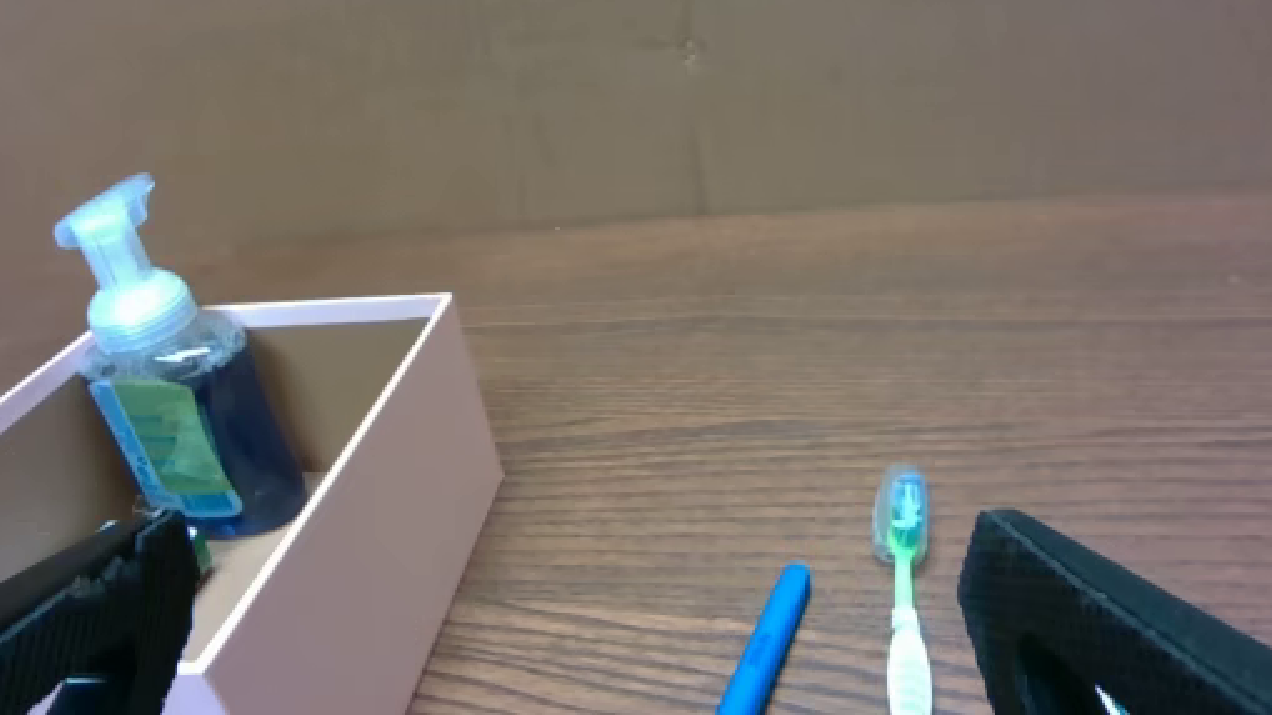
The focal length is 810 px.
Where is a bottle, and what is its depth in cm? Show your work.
Pixel: (171, 373)
Edges: (85, 206), (256, 532)
Size in the image = √((256 - 85)² + (532 - 206)²) = 368 px
Real size ≈ 16.9 cm
Depth = focal length × real size / size in the image = 810 × 16.9 / 368 = 37.2 cm
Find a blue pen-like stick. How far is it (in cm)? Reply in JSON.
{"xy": [778, 623], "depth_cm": 28.3}
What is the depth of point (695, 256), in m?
0.574
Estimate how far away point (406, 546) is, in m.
0.296
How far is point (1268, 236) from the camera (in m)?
0.464
